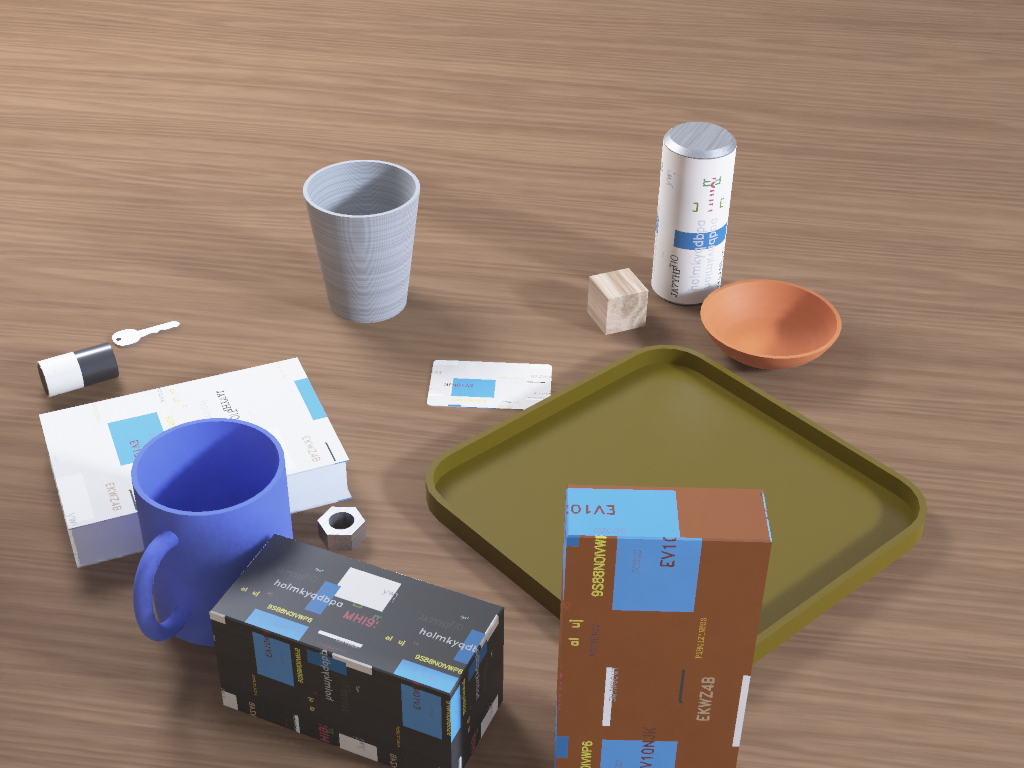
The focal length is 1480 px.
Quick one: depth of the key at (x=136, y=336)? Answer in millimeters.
The z-distance from the camera to the key at (x=136, y=336) is 1094 mm.
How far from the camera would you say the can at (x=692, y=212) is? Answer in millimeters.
From where the picture was taken, the can at (x=692, y=212) is about 1086 mm away.
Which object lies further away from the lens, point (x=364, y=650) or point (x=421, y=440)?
Between point (x=364, y=650) and point (x=421, y=440), the more distant from the lens is point (x=421, y=440).
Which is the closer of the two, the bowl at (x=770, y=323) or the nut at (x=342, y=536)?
When the bowl at (x=770, y=323) and the nut at (x=342, y=536) are compared by distance to the camera, the closer is the nut.
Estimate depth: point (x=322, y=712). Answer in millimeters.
Point (x=322, y=712) sits 783 mm from the camera.
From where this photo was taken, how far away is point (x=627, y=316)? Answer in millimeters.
The depth of point (x=627, y=316) is 1105 mm.
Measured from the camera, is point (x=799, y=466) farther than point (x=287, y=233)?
no
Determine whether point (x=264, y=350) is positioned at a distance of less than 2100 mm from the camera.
yes
